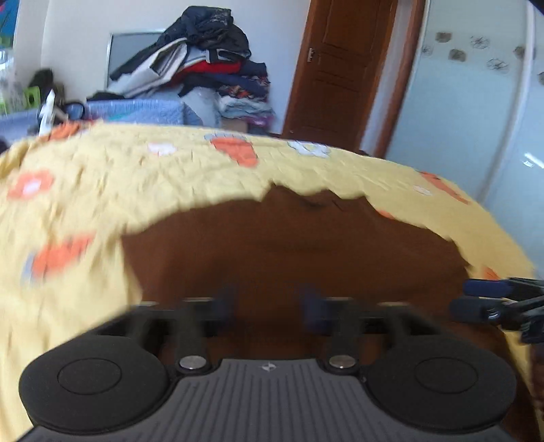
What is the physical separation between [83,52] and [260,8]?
1.66 m

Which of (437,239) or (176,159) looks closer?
(437,239)

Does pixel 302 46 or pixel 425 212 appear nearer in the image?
pixel 425 212

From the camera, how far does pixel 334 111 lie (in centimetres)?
226.0

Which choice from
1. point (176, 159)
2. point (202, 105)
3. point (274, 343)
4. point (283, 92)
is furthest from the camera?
point (283, 92)

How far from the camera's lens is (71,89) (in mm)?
1617

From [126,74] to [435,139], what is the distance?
2.08 m

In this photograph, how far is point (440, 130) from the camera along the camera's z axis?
988 millimetres

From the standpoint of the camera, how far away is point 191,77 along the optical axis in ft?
4.95

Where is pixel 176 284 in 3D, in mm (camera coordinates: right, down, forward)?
(-77, 47, 197)

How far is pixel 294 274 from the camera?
23.4 centimetres

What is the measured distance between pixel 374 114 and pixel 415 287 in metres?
2.55

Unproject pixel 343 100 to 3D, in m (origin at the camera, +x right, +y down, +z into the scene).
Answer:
(0.728, -1.233, 2.213)

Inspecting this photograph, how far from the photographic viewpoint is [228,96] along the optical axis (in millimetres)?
1677

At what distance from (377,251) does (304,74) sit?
2.23 m

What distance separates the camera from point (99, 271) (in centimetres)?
19.2

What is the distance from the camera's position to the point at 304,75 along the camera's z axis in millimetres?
2016

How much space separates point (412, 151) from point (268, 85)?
128.8 centimetres

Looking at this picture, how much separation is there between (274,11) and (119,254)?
2.34 metres

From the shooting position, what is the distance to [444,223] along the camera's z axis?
0.41 metres

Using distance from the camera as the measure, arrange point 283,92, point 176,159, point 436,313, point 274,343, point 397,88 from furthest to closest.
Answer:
point 283,92 > point 397,88 > point 176,159 > point 436,313 > point 274,343

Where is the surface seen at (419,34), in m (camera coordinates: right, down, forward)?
(0.871, -1.116, 0.968)

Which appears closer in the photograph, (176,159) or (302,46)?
(176,159)
